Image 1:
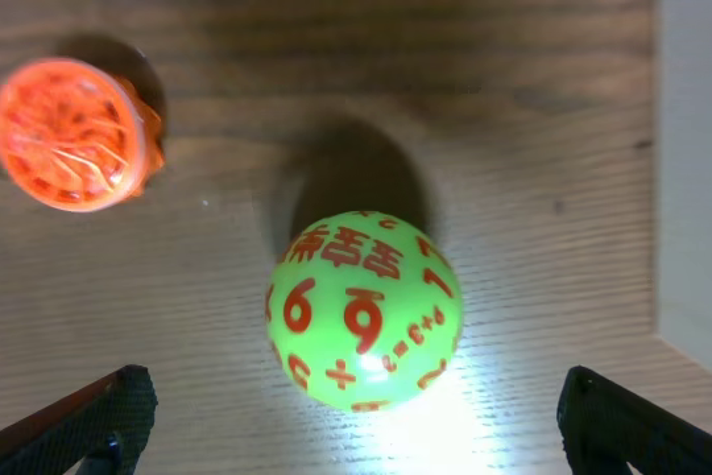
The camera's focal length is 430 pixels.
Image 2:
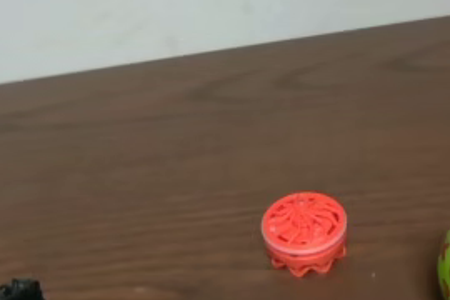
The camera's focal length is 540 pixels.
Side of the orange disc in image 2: right.
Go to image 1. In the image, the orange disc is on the left.
